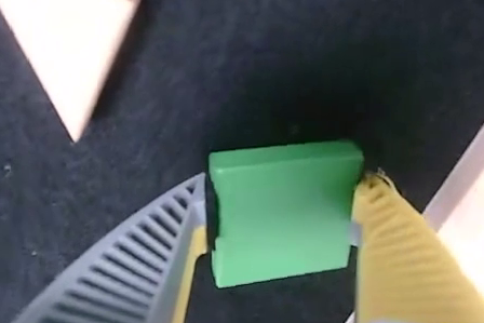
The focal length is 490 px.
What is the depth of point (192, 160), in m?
0.119
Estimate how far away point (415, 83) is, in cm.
10.9
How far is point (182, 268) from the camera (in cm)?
9.9
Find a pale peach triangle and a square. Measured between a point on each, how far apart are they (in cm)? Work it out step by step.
Pale peach triangle: at (53, 14), depth ≈ 9.3 cm
Square: at (283, 223), depth ≈ 11.6 cm
Difference in the image plane ≈ 6.3 cm
Depth difference = 11.6 − 9.3 = 2.3 cm
Total distance = √(difference in the image plane² + depth difference²) = √(6.3² + 2.3²) = 6.7 cm
